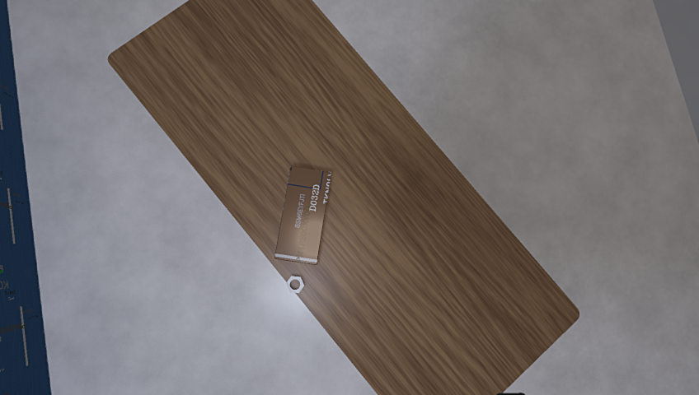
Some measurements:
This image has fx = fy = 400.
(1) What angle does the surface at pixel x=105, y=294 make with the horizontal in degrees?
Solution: 0
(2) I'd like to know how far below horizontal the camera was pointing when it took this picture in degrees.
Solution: 81
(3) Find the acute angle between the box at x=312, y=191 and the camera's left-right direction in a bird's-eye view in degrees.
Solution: 81
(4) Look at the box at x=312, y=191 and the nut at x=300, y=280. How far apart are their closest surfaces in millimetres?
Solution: 17
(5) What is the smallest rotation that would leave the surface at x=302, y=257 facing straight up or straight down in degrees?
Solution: 0
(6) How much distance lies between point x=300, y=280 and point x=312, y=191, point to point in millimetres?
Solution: 108
